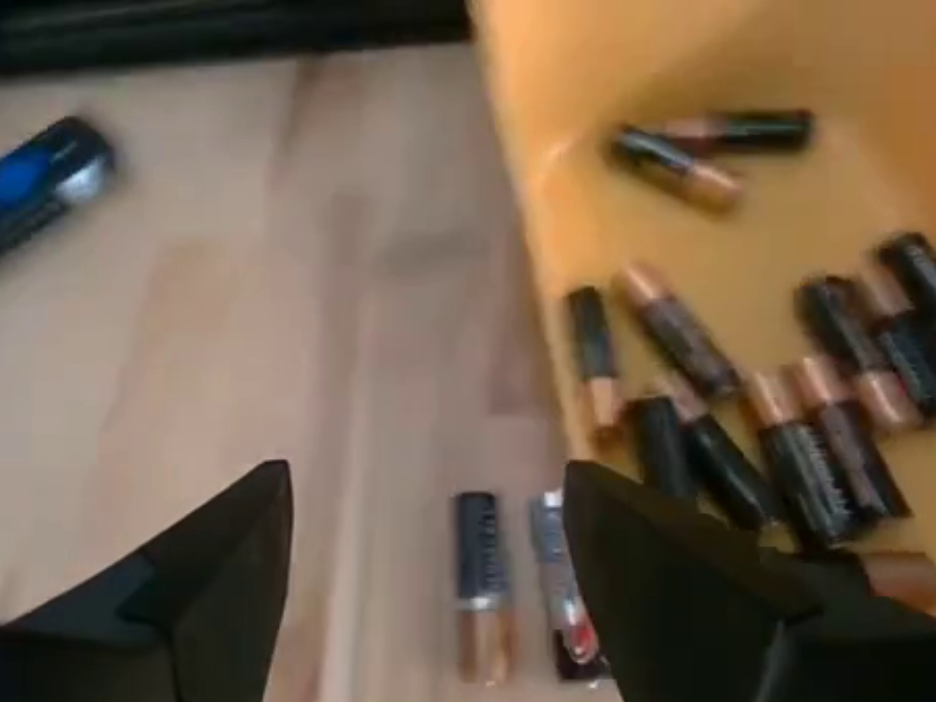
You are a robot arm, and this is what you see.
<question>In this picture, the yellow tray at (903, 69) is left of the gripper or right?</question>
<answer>Should be right.</answer>
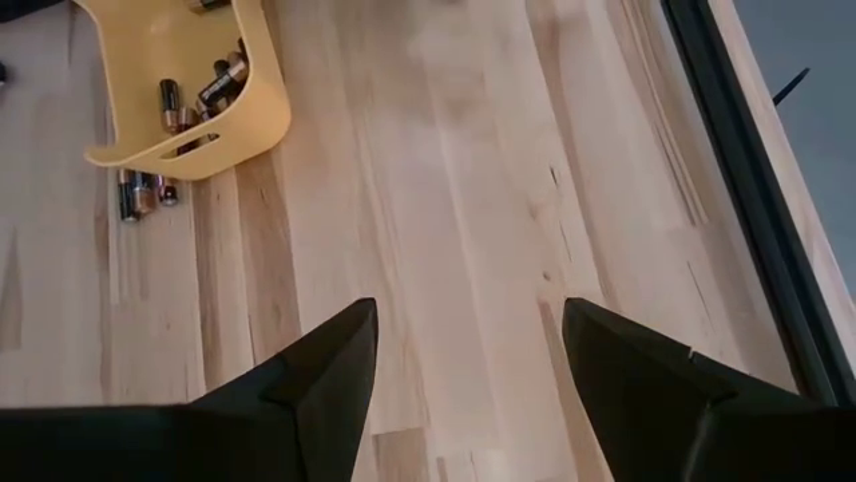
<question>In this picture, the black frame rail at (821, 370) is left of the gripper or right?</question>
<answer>Should be right.</answer>
